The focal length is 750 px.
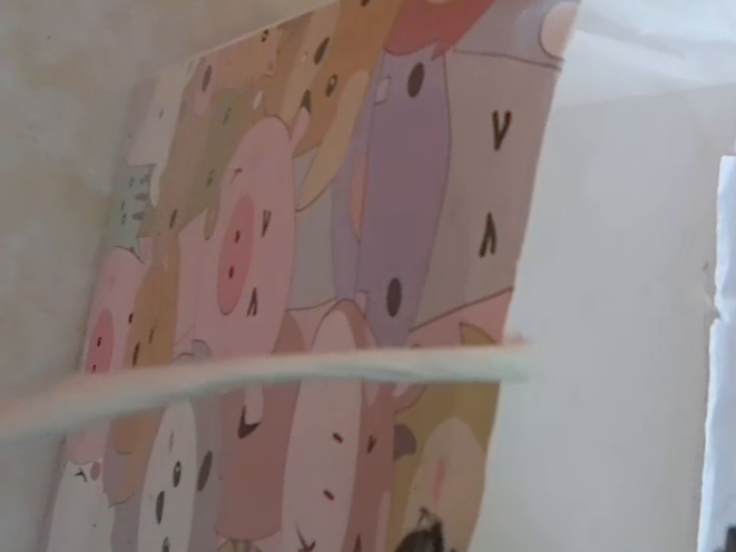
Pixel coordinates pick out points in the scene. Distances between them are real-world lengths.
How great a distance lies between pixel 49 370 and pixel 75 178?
0.07 m

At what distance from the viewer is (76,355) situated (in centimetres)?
34.3

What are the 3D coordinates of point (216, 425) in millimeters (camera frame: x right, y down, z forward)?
(-31, 30, 195)

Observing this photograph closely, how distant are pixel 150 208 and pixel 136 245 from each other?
0.62 inches

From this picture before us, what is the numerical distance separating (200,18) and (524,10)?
0.868 feet

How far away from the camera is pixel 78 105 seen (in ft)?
1.10

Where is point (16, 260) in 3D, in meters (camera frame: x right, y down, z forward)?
(-0.125, -0.009, 0.331)

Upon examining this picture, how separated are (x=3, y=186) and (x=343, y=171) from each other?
0.674ft

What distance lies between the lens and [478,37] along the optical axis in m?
0.13

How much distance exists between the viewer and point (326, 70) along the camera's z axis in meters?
0.18

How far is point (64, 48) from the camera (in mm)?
330

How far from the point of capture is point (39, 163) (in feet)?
1.09

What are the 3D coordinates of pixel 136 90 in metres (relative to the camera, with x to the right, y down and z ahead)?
(-0.093, -0.075, 0.344)

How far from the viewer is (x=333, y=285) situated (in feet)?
0.52

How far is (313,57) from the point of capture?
0.625ft

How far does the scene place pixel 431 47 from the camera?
141 millimetres
